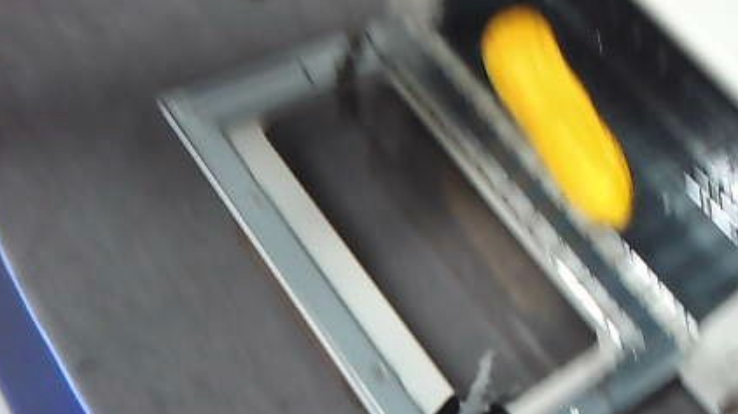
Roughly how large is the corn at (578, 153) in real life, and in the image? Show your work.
Physical size ≈ 13.7 cm
Edges: (496, 14), (623, 229)
Apparent size = √((623 - 496)² + (229 - 14)²) = 250 px
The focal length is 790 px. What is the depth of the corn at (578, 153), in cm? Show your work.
Depth = focal length × physical size / apparent size = 790 × 13.7 / 250 = 43.3 cm
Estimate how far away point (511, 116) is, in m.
0.455
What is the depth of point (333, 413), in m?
0.427
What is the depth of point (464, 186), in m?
0.514
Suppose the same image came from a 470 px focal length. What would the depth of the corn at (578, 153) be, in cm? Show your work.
Depth = focal length × physical size / apparent size = 470 × 13.7 / 250 = 25.8 cm
